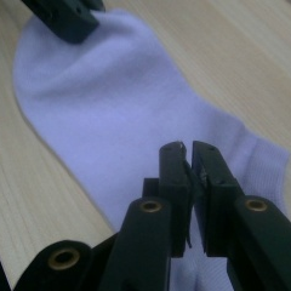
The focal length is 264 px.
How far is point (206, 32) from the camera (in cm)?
18.5
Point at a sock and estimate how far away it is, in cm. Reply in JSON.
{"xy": [111, 103], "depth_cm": 15.8}
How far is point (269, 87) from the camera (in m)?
0.17
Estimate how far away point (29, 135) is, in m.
0.15
